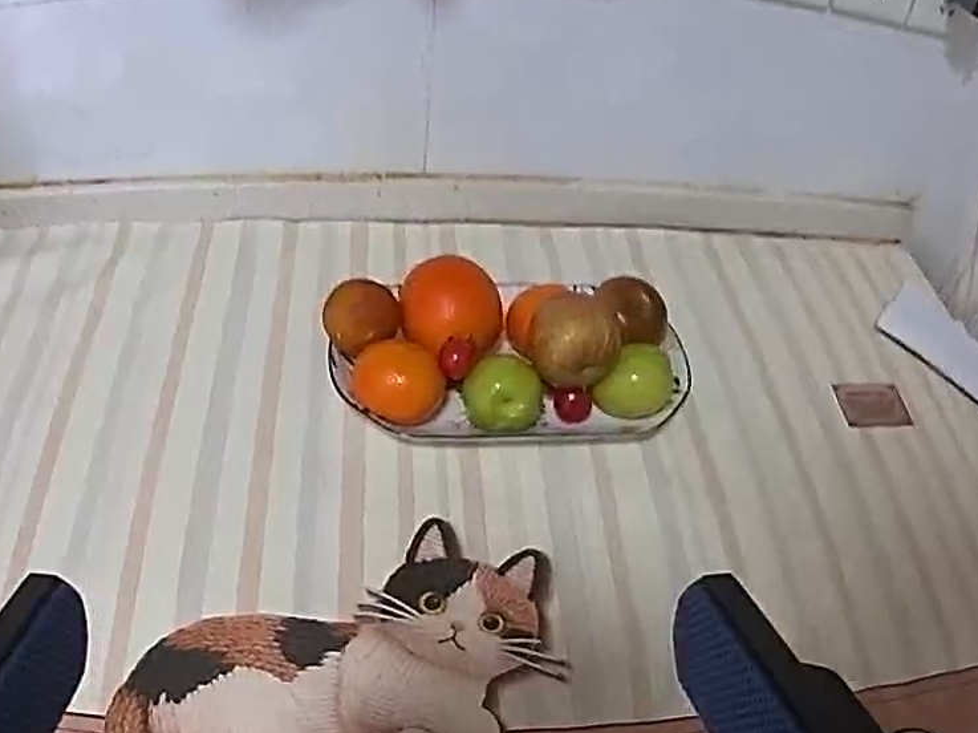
1. Measure the width of the smaller orange located at [396, 383] from the image. (Unit: millimeters) Number only.
66
2. From this vantage point, how far off is the small card located at [868, 401] (millimeters)? Number only.
617
